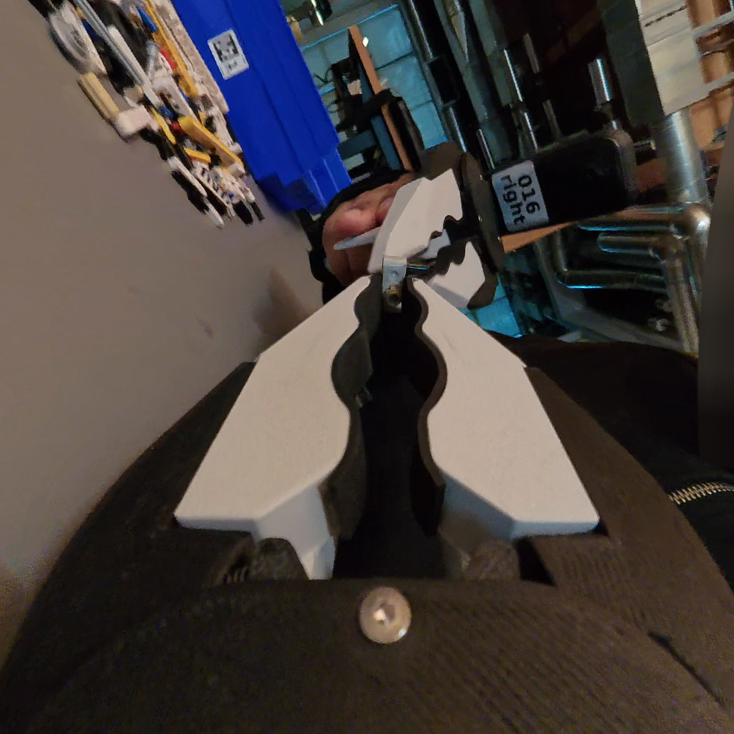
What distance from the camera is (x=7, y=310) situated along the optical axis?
0.104 metres

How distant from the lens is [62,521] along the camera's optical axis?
9.9 cm

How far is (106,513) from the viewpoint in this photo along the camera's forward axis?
7.0cm

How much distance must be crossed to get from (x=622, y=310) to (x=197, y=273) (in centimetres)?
435.6

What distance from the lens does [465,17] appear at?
4.454 meters

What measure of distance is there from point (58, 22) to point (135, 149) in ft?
0.169

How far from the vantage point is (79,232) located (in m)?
0.140

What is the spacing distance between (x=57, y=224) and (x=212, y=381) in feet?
0.262

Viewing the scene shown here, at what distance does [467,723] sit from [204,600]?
1.25 inches

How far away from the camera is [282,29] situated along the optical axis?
1.365 ft

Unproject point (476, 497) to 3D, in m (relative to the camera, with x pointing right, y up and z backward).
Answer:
(0.017, -0.020, -0.069)

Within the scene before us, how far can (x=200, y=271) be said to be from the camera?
0.220 metres

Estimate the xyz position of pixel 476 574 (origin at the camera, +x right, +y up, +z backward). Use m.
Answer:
(0.015, -0.027, -0.060)

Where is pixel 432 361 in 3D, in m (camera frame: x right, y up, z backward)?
(0.015, 0.002, -0.098)

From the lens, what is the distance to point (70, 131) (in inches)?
6.16

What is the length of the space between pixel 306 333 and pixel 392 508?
17.2 cm

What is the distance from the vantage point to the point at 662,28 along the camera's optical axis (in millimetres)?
2030
